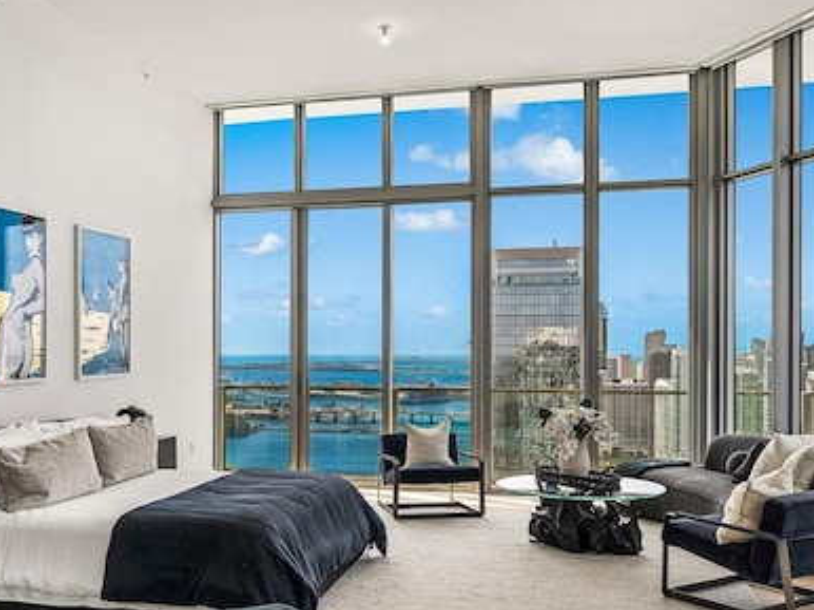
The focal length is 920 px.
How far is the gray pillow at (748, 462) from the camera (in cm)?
602.0
